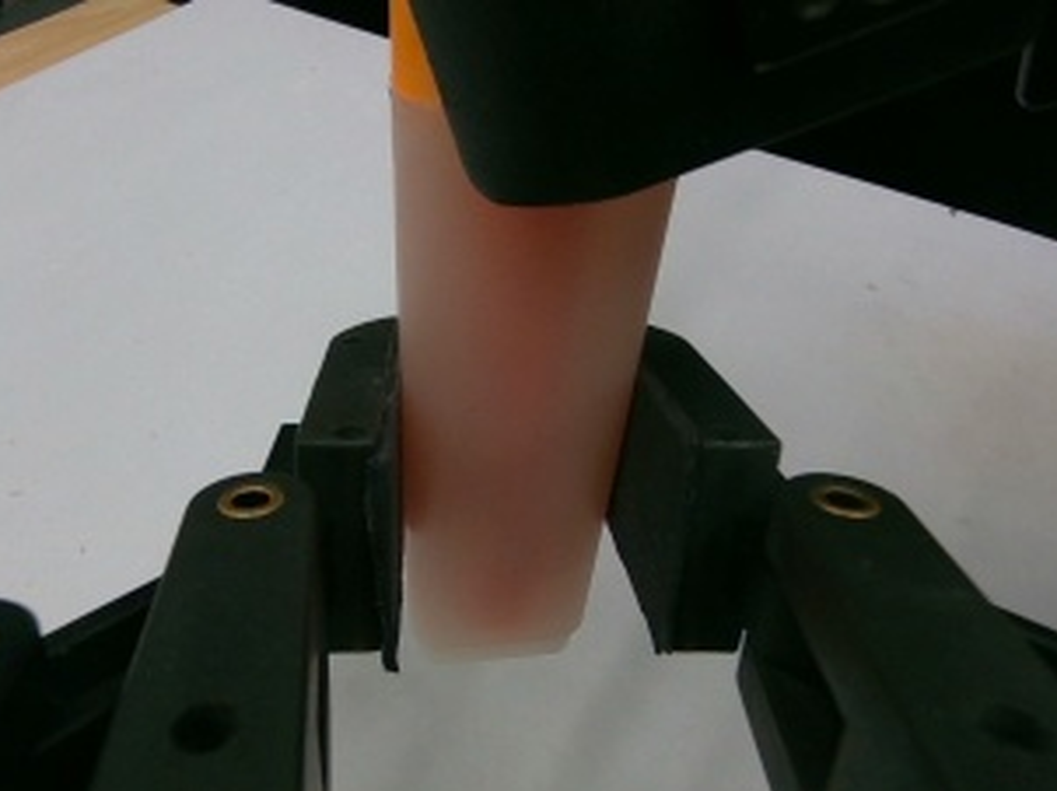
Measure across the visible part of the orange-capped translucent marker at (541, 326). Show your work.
Actual size: about 2.8 cm
Edge pixels: (402, 330), (647, 323)
Size in the image = sqrt((647 - 402)^2 + (330 - 323)^2) = 245 px
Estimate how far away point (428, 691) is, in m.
0.165
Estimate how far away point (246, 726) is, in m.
0.051
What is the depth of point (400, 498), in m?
0.095
